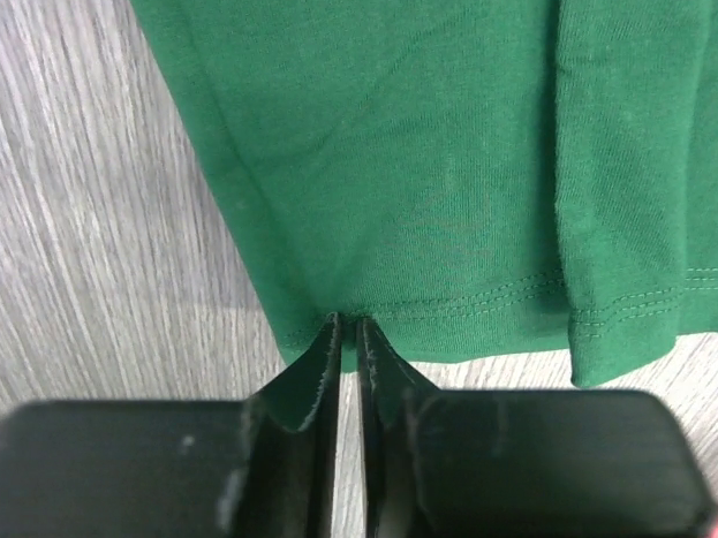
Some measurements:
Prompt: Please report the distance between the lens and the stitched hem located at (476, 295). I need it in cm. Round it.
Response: 14 centimetres

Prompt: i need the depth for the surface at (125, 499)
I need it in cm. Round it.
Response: 3 centimetres

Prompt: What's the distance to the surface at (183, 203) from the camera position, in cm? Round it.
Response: 13 centimetres

